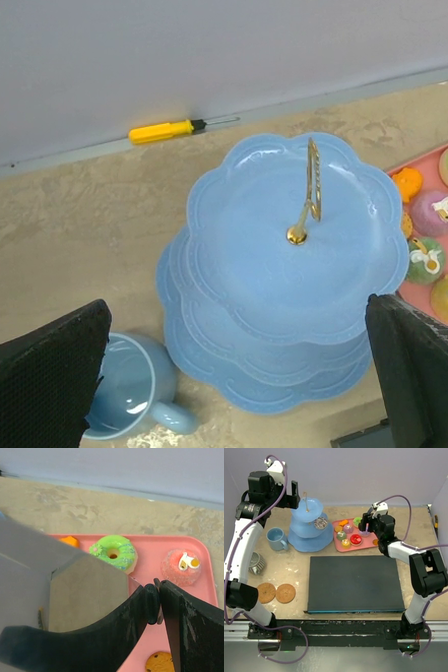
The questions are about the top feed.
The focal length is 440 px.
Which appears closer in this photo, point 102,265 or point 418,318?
point 418,318

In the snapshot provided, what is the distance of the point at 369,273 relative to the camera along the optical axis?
0.952 ft

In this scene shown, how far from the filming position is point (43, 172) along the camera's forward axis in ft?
1.866

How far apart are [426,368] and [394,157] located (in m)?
0.496

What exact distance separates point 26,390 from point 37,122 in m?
0.501

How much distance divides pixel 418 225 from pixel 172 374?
1.072ft

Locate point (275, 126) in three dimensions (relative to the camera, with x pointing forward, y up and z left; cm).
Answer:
(57.9, 12.9, -6.9)

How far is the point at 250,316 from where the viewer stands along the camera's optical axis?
0.287 meters

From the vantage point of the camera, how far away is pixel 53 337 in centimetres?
11.2

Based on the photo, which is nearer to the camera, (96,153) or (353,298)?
(353,298)

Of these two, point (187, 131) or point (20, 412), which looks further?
point (187, 131)

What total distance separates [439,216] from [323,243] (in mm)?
254

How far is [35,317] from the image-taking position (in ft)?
1.661

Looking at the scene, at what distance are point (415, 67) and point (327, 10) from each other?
0.199 meters

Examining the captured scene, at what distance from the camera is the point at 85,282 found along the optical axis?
515mm

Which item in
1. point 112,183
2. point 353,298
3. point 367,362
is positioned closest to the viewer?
point 353,298

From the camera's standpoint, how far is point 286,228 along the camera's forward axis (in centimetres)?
30.9

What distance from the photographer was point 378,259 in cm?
29.2

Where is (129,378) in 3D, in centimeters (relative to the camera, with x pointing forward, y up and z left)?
(45.5, -15.8, 9.5)

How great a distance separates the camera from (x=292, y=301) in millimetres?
291

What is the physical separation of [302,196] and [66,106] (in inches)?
13.42

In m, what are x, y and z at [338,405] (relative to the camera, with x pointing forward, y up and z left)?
(0.452, -0.194, -0.123)

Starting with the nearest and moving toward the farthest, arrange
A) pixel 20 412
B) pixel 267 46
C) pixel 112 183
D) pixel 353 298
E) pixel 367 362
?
pixel 20 412, pixel 353 298, pixel 367 362, pixel 267 46, pixel 112 183
